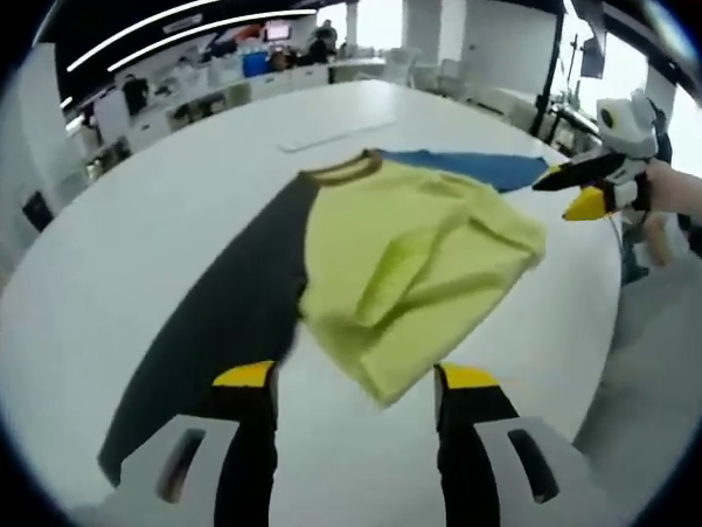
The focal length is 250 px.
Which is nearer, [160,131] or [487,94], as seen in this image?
[160,131]

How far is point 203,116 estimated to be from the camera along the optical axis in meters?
3.093

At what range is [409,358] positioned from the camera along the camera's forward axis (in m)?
0.178

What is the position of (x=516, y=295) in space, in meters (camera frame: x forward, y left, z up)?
(0.212, -0.170, -0.033)

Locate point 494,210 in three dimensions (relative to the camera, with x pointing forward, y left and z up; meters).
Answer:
(0.291, -0.195, 0.071)

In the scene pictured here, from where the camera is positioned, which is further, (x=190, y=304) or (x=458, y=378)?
(x=190, y=304)

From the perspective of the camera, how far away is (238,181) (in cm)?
35.7

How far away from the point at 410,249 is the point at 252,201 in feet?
0.725

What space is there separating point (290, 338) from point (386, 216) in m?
0.174

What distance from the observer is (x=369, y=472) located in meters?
0.124

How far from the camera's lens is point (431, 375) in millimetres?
170

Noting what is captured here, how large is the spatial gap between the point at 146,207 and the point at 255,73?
7.163 feet

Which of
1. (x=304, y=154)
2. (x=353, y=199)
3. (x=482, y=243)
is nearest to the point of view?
(x=482, y=243)

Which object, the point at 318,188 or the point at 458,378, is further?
the point at 318,188

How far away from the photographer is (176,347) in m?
0.179

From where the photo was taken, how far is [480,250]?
25.0 centimetres

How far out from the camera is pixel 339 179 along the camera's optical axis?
0.339 m

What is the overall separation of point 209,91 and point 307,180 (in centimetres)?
211.6

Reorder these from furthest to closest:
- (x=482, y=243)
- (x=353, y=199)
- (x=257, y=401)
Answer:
(x=353, y=199), (x=482, y=243), (x=257, y=401)

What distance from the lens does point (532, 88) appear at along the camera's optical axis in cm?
255.2

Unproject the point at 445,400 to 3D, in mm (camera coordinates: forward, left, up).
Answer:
(76, -35, -50)

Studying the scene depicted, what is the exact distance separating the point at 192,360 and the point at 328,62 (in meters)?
2.770

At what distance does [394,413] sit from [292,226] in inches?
8.61
